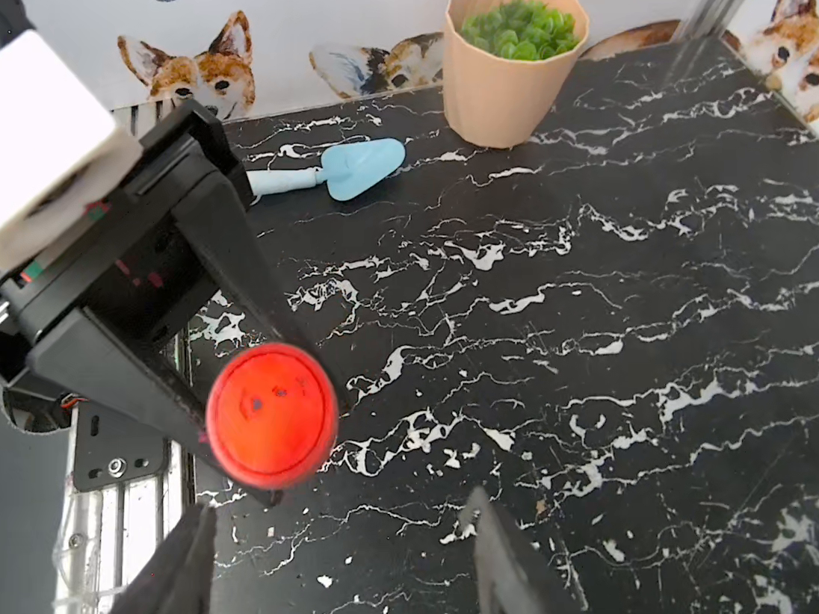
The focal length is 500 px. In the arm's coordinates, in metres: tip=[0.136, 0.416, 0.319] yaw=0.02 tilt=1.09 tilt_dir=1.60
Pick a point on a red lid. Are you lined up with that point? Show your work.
Red lid: pixel (273, 397)
Where the gripper would land if it went straight down: (355, 608)
Error right in the image ≈ -0.019 m
Error up in the image ≈ 0.030 m
Image right, in the arm's axes = (cos(yaw), sin(yaw)) = (cos(0.02), sin(0.02)) = (1.000, 0.020)
Image up, in the arm's axes = (-sin(yaw), cos(yaw)) = (-0.020, 1.000)
Move = error right × image right + error up × image up = -0.019 × (1.000, 0.020) + 0.030 × (-0.020, 1.000) = (-0.020, 0.030) m
New position = tip + move = (0.136, 0.416) + (-0.020, 0.030) = (0.116, 0.446) m
Distance to move = √((-0.020)² + 0.030²) = 0.036 m
Lined up (within 0.02 m)? 0.036 ≥ 0.02, so no
